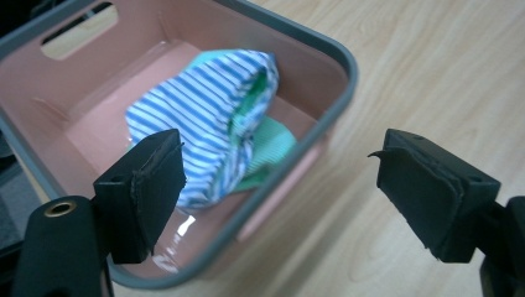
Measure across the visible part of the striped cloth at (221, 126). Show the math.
Real size ≈ 9.8 cm
Edges: (182, 71), (249, 164)
Size in the image = √((249 − 182)² + (164 − 71)²) = 115 px
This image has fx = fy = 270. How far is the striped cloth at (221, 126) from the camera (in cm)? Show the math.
Distance from the camera = focal length × real size ÷ size in the image = 270 × 9.8 ÷ 115 = 23.0 cm
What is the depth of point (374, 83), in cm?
27.7
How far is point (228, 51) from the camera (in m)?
0.229
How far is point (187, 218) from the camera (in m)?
0.228
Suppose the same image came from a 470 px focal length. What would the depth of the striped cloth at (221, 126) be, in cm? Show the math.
Distance from the camera = focal length × real size ÷ size in the image = 470 × 9.8 ÷ 115 = 40.1 cm
